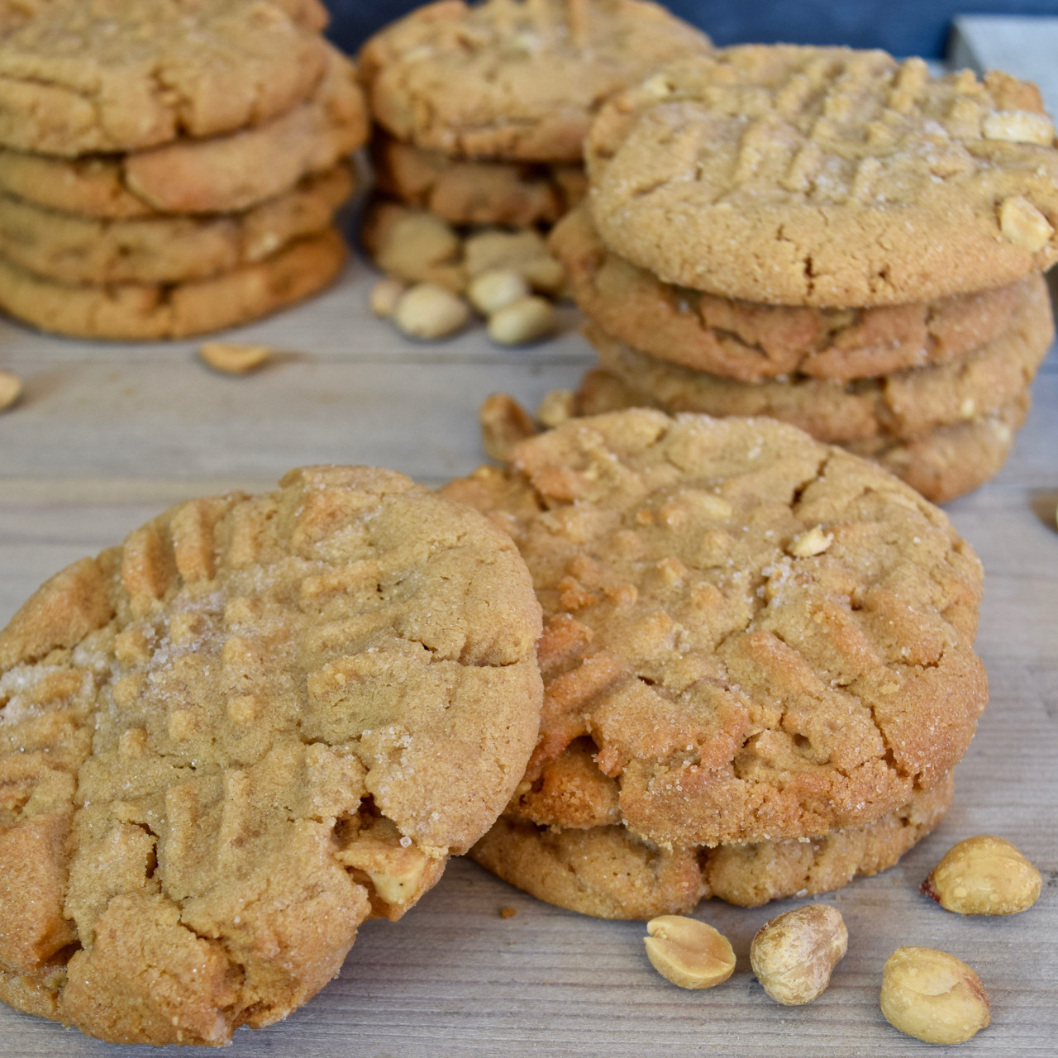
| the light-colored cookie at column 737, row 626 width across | 2.9 inches |
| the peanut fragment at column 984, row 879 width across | 0.4 inches |
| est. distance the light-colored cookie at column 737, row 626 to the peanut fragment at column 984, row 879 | 1.8 inches |
